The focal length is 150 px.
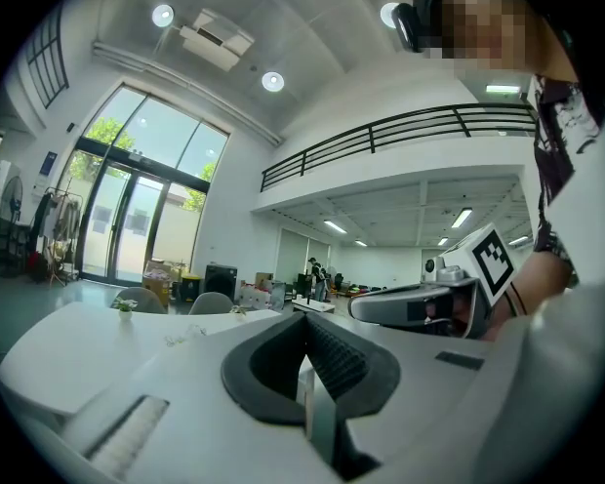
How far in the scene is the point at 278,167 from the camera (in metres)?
3.976

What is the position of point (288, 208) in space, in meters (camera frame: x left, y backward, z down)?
(0.417, -4.257, -0.995)

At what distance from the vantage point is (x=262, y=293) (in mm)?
3402

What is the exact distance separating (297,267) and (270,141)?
15.337 ft

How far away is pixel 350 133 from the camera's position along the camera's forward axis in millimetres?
2435

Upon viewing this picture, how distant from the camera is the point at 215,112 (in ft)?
9.567

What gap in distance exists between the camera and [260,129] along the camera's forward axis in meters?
3.781

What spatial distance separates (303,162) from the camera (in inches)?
125.62

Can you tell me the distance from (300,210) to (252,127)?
117.27 inches

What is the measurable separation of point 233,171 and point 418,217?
504.8cm

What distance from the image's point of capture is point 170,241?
2.726m

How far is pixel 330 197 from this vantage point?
3.207m

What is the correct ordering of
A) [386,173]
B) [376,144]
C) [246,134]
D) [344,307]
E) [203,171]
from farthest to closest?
[344,307] → [246,134] → [203,171] → [376,144] → [386,173]

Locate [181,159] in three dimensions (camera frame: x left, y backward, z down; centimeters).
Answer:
(299.2, -274.3, -203.6)

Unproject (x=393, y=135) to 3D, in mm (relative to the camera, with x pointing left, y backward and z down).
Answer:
(-1564, -1939, -1822)

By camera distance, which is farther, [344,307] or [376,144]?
[344,307]

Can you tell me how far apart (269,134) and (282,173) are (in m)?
1.689

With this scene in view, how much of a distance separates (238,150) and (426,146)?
4418 millimetres

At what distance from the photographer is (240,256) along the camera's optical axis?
12.675 ft

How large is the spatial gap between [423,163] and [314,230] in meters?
5.108

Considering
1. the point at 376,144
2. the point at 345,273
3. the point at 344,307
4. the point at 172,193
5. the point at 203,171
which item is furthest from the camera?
the point at 345,273

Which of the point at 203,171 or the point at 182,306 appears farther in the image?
the point at 203,171
